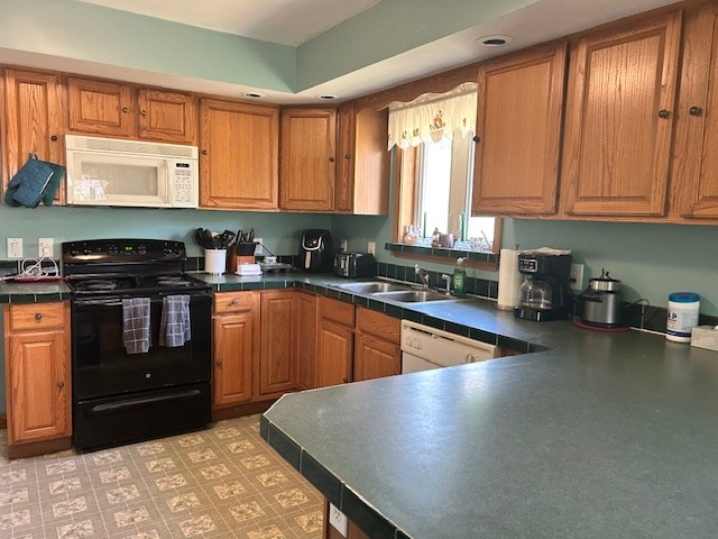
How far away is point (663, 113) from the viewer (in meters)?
1.90

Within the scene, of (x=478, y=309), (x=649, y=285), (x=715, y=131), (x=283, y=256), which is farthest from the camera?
(x=283, y=256)

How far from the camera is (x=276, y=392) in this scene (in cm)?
367

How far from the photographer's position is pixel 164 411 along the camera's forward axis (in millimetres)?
3156

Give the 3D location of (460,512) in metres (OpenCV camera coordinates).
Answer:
(0.16, 0.38, 0.83)

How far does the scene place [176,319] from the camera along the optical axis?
309 cm

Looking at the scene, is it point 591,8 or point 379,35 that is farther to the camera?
point 379,35

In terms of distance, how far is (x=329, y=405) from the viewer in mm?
1296

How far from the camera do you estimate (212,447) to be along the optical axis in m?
3.05

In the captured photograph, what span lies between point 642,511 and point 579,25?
188cm

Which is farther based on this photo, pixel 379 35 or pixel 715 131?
pixel 379 35

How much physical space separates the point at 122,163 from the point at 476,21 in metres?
2.27

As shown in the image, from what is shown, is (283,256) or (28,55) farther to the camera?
(283,256)

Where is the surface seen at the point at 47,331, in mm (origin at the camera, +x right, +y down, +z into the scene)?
(-1658, 332, 2848)

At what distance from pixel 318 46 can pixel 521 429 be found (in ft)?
9.03

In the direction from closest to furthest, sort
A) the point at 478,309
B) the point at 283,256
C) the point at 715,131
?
the point at 715,131 → the point at 478,309 → the point at 283,256

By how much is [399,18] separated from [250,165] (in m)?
1.59

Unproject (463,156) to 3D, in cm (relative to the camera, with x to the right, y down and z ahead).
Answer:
(66, -71, 335)

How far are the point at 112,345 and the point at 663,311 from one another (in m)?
2.75

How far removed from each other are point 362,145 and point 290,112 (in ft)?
1.95

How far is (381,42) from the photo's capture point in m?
2.71

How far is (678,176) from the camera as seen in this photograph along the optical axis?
1880 millimetres

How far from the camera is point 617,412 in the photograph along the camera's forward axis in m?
1.31
